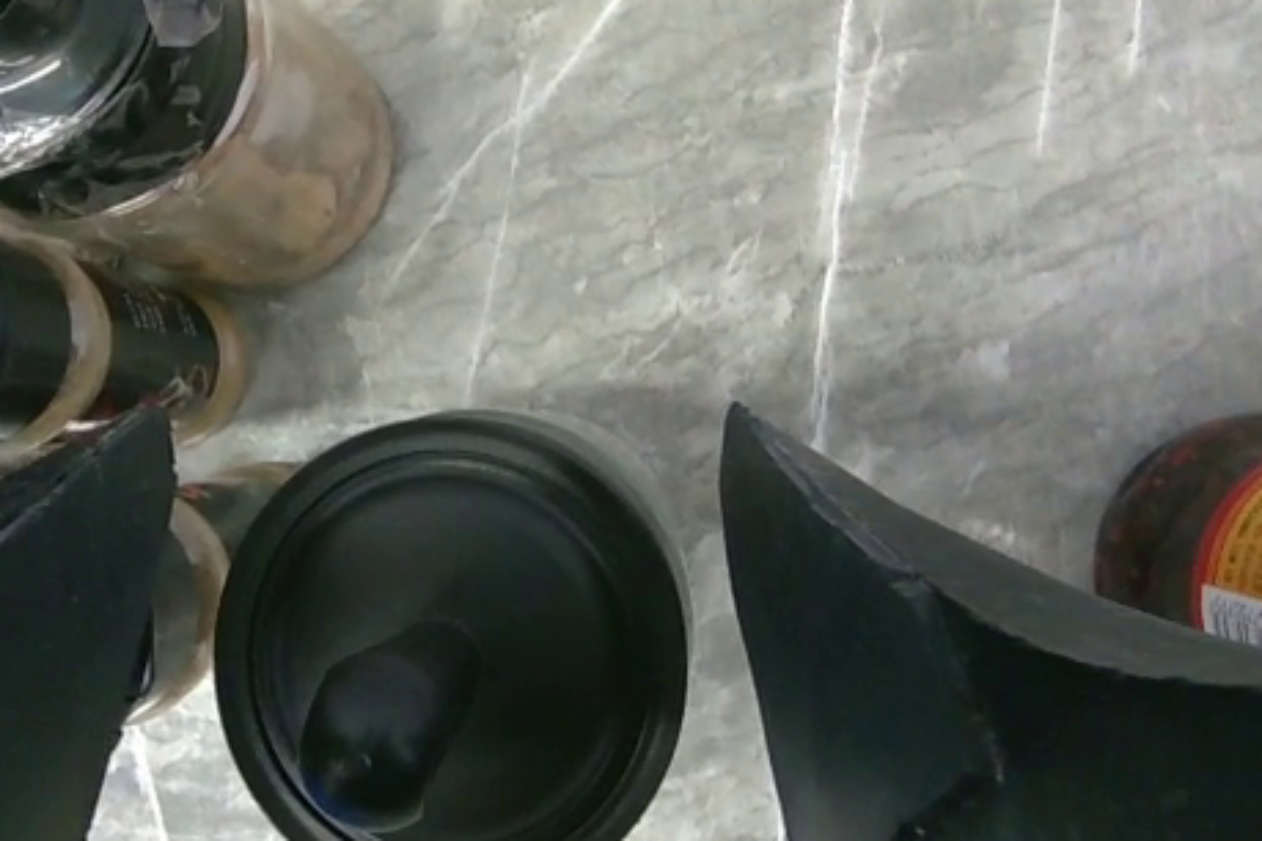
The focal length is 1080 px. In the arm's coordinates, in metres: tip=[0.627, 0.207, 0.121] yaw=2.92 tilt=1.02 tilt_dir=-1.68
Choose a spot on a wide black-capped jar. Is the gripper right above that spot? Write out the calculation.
Wide black-capped jar: pixel (452, 652)
Spot straight below the gripper: (438, 439)
Gap right in the image ≈ 0.008 m
Gap up in the image ≈ -0.024 m
Image right, in the arm's axes = (cos(yaw), sin(yaw)) = (cos(2.92), sin(2.92)) = (-0.976, 0.220)
Image up, in the arm's axes = (-sin(yaw), cos(yaw)) = (-0.220, -0.976)
Move = gap right · image right + gap up · image up = 0.008 · (-0.976, 0.220) + (-0.024) · (-0.220, -0.976) = (-0.003, 0.025) m
New position = tip + move = (0.627, 0.207) + (-0.003, 0.025) = (0.624, 0.232) m
Distance to move = √((-0.003)² + 0.025²) = 0.025 m
Lined up (within 0.02 m)? 0.025 ≥ 0.02, so no
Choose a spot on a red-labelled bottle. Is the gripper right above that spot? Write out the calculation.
Red-labelled bottle: pixel (1224, 531)
Spot straight below the gripper: (438, 439)
Gap right in the image ≈ 0.122 m
Gap up in the image ≈ -0.015 m
Image right, in the arm's axes = (cos(yaw), sin(yaw)) = (cos(2.92), sin(2.92)) = (-0.976, 0.220)
Image up, in the arm's axes = (-sin(yaw), cos(yaw)) = (-0.220, -0.976)
Move = gap right · image right + gap up · image up = 0.122 · (-0.976, 0.220) + (-0.015) · (-0.220, -0.976) = (-0.116, 0.041) m
New position = tip + move = (0.627, 0.207) + (-0.116, 0.041) = (0.511, 0.248) m
Distance to move = √((-0.116)² + 0.041²) = 0.123 m
Lined up (within 0.02 m)? 0.123 ≥ 0.02, so no
